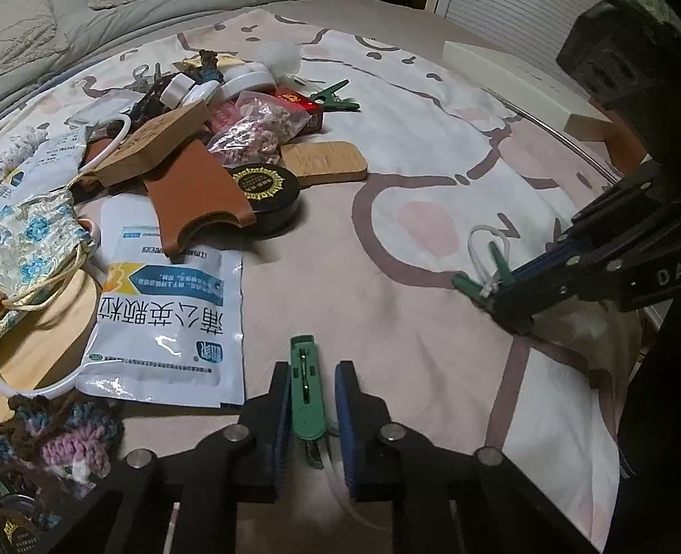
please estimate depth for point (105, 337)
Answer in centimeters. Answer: 9.8cm
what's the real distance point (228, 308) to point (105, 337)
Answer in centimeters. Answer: 5.7cm
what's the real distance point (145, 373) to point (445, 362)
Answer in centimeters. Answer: 12.6cm
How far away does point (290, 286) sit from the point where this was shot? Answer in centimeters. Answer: 14.9cm
